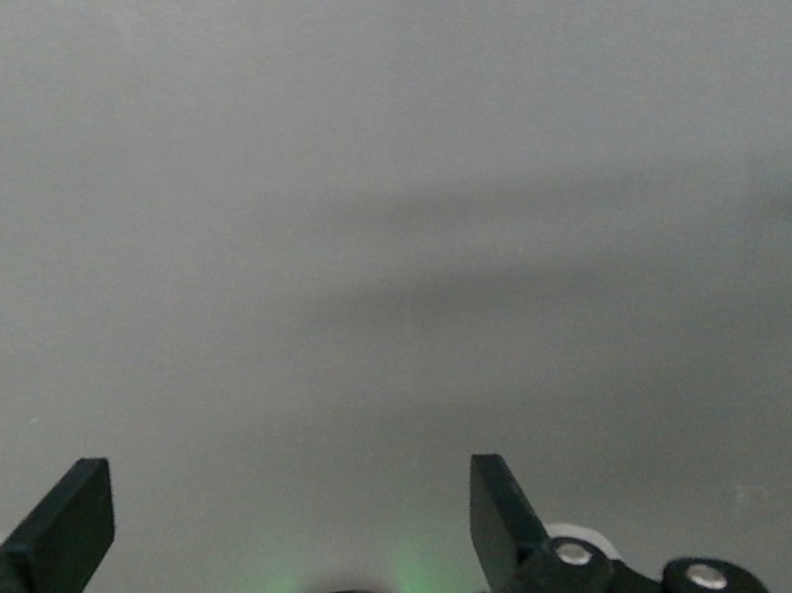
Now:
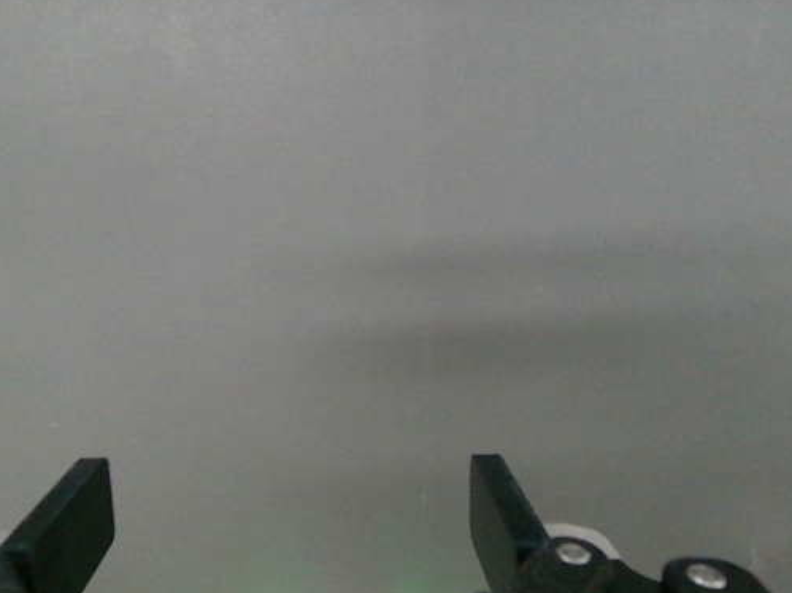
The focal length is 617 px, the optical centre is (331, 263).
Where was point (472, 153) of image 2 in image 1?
[441, 112]
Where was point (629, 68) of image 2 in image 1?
[599, 13]
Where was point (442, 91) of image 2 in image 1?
[406, 49]
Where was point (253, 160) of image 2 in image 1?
[214, 136]
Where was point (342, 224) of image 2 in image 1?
[312, 195]
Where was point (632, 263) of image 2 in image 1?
[610, 215]
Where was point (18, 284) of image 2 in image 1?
out of view
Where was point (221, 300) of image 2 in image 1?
[194, 282]
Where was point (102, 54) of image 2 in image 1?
[43, 33]
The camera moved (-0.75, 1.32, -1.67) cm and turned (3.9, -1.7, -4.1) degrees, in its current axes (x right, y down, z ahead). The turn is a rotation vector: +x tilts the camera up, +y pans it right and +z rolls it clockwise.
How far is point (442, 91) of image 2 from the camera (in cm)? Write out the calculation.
In image 1: (406, 49)
Lens distortion: small
With the camera's turn undone = (406, 49) rotated by (-3.9, 1.7, 4.1) degrees = (436, 101)
Shift in y = 101 − 91 = 10 px
Pixels from centre = 101 − 263 = -162 px
Depth = (focal length × move down − pixels from centre × move ahead) / shift = (617 × 1.32 − (-162) × (-1.67)) / 10 = (814.44 − 270.54) / 10 = 543.9 / 10 = 54.4 cm
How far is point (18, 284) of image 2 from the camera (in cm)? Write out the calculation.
In image 1: out of view, so can't triangulate
Depth by eye ≈ 59.5 cm
